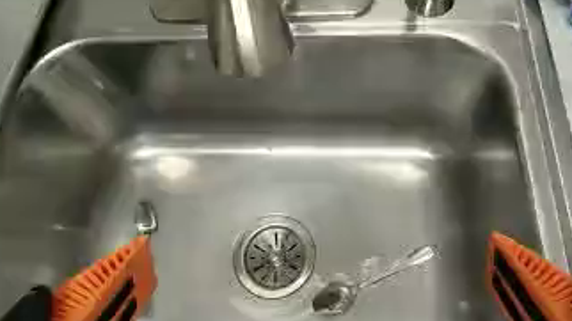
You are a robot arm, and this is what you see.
Operator: Planning a pinch grasp on the drain at pixel <274, 256>: how wide is it?
Robot: 4.4 in
Operator: How far does the camera sit from the drain at pixel <274, 256>?
Robot: 23.4 in
